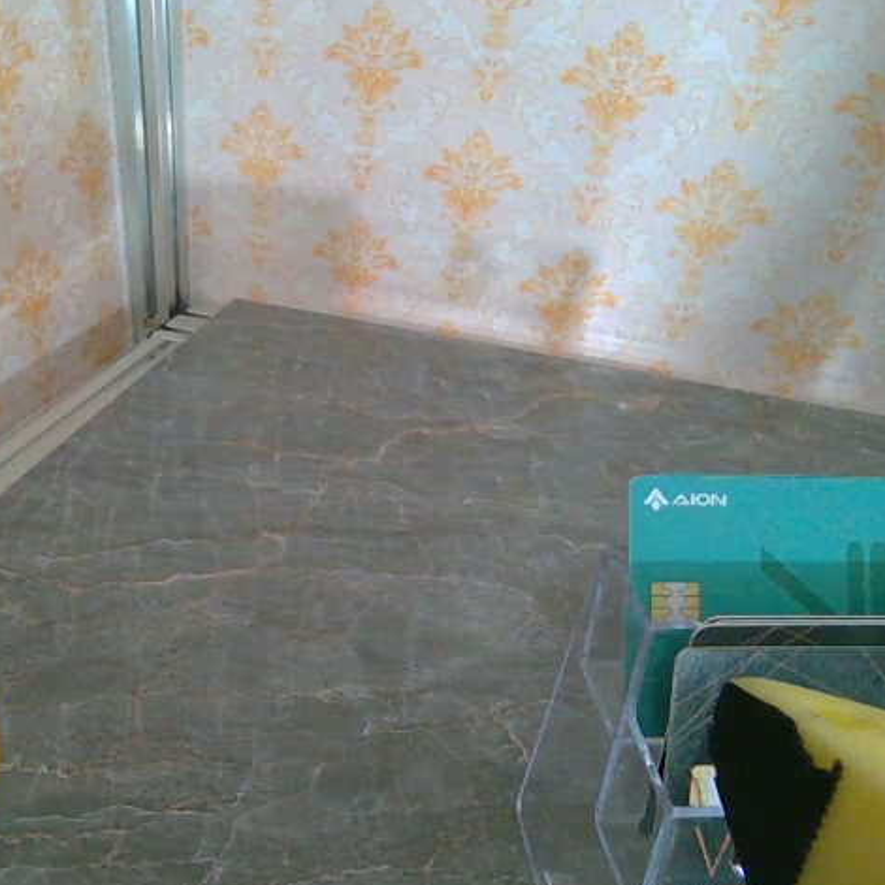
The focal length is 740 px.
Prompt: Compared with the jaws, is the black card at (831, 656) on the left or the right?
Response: Hmm, right.

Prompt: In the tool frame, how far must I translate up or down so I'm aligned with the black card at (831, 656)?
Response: You'd move 0.026 m down.

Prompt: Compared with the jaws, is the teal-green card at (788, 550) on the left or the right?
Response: Hmm, right.

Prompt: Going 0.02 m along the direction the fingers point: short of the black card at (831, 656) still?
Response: Yes

